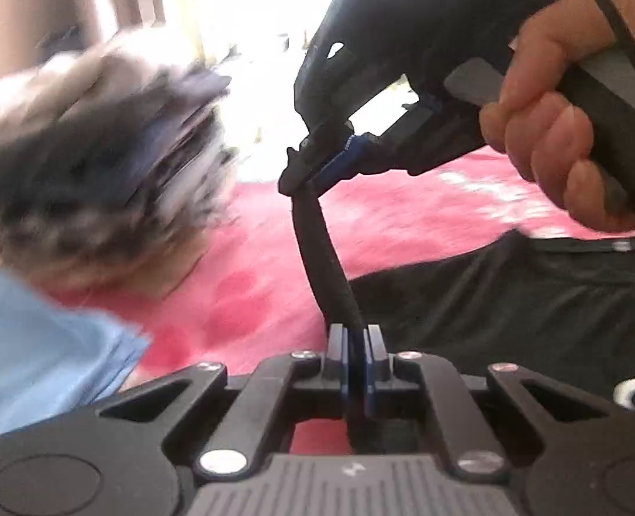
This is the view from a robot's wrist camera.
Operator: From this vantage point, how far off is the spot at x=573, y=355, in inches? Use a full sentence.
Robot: The camera is separated from the spot at x=573, y=355 by 9.9 inches.
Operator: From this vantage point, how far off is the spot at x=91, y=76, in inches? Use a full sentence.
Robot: The camera is separated from the spot at x=91, y=76 by 11.7 inches.
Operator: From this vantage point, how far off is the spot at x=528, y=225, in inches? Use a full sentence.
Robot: The camera is separated from the spot at x=528, y=225 by 15.2 inches.
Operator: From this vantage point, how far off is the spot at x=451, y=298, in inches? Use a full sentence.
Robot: The camera is separated from the spot at x=451, y=298 by 12.3 inches.
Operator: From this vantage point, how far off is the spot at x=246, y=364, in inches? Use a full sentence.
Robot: The camera is separated from the spot at x=246, y=364 by 11.4 inches.
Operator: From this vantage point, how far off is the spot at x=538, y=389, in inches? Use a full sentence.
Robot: The camera is separated from the spot at x=538, y=389 by 3.3 inches.
